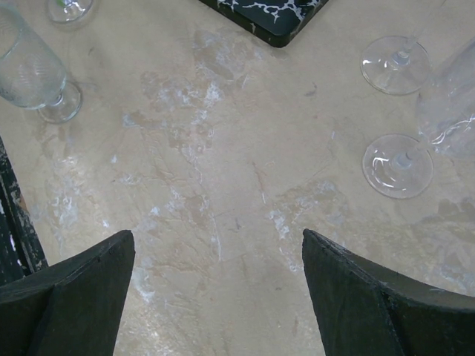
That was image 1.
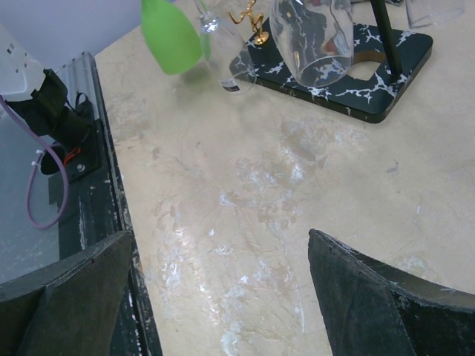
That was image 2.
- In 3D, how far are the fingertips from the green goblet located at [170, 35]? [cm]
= 42
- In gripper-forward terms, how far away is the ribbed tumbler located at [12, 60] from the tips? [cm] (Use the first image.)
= 18
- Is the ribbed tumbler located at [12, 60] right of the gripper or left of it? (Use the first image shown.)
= left
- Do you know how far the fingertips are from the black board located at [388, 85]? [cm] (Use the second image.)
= 36
